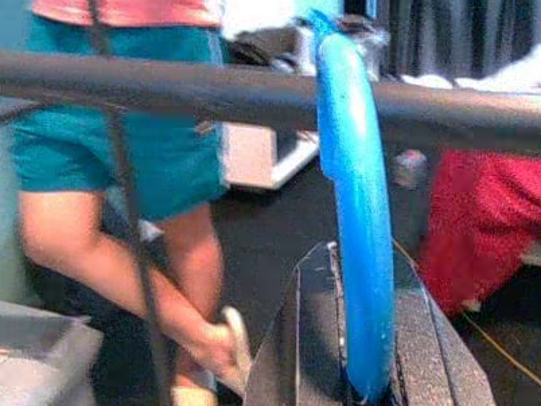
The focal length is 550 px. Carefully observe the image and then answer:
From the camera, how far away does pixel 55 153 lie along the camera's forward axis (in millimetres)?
937

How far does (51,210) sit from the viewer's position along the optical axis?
3.181 ft

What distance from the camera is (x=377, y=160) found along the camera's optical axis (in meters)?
0.069

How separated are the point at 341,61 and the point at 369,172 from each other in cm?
2.1

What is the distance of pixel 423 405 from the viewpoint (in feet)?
0.223

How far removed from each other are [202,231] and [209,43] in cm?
37.2

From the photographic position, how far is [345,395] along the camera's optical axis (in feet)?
0.228

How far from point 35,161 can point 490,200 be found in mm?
889

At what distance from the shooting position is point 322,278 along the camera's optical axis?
85 millimetres

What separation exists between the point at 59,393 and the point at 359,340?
0.969 metres

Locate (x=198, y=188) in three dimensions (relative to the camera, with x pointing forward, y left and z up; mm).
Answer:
(1003, 132, 27)

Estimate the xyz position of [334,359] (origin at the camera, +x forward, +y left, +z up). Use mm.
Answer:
(74, -9, -21)

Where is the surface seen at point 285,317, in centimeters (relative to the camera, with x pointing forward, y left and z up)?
(8.2, -0.2, -1.7)

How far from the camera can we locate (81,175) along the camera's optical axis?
0.962 m

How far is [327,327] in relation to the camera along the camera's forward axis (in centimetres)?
7.8

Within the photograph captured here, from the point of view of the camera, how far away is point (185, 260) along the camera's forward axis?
1.117 meters

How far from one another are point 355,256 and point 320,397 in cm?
2.0
